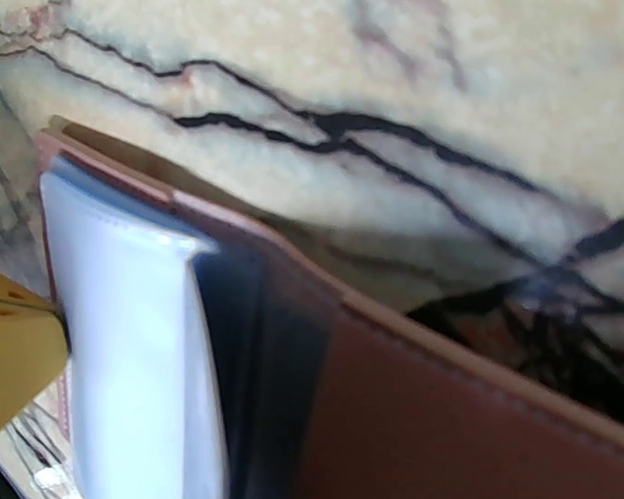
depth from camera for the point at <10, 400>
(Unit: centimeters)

About 12.9cm.

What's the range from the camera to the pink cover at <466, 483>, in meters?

About 0.076m.

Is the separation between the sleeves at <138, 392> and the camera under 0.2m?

Yes.

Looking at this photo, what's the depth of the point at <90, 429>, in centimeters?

About 14.4cm.

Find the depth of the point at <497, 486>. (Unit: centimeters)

About 7.3cm.

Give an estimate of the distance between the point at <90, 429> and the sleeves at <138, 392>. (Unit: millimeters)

About 31mm.

